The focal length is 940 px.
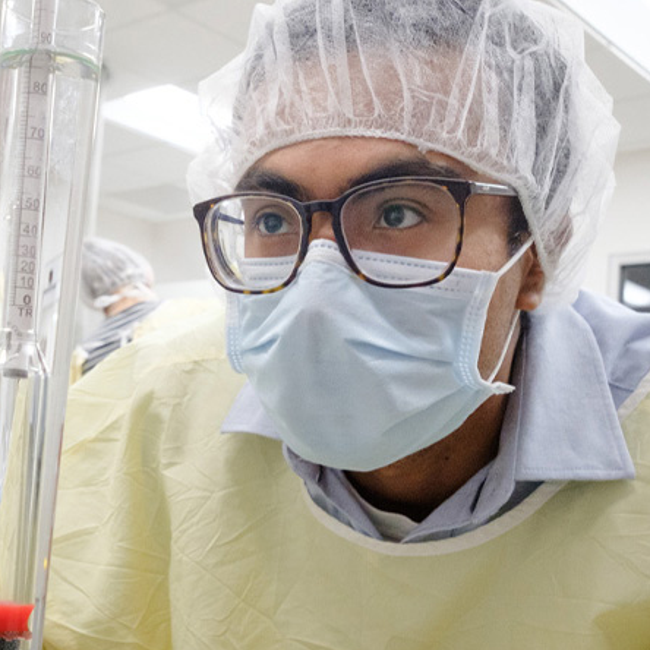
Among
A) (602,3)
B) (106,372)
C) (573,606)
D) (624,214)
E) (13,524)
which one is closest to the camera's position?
(13,524)

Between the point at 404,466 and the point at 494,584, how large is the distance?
0.14m

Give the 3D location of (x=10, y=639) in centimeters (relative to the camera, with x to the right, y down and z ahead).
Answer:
(-18, 18, 53)

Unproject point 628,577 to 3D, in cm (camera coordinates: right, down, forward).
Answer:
(26, 22, 80)

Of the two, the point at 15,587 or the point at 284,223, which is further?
the point at 284,223

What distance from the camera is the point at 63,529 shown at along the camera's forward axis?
1014mm

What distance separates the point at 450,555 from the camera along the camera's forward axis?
852mm

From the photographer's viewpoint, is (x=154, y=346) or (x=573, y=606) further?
(x=154, y=346)

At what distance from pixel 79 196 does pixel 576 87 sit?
1.77ft

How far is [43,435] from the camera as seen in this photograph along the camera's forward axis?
56cm

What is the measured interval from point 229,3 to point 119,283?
3.82 feet

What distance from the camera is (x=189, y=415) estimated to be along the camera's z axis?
1041mm

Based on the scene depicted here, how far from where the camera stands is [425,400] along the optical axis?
0.82 m

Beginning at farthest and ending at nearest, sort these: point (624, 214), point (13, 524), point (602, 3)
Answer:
point (624, 214) → point (602, 3) → point (13, 524)

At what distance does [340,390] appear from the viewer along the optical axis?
0.81 meters

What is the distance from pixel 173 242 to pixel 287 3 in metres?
6.65

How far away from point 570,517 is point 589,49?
10.9ft

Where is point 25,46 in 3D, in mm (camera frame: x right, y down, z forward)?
(-180, -168, 576)

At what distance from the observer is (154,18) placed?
3.84 meters

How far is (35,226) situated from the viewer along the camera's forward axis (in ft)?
1.85

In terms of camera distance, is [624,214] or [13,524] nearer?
[13,524]

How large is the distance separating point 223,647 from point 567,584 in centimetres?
35

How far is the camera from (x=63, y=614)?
3.12 ft
